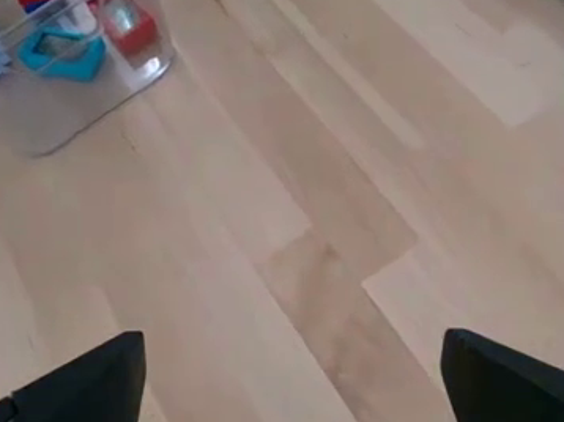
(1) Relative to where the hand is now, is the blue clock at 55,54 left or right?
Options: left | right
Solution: left
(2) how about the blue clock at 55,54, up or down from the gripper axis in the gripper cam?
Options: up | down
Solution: up
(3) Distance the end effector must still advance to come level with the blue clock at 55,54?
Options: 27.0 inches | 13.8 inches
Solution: 13.8 inches
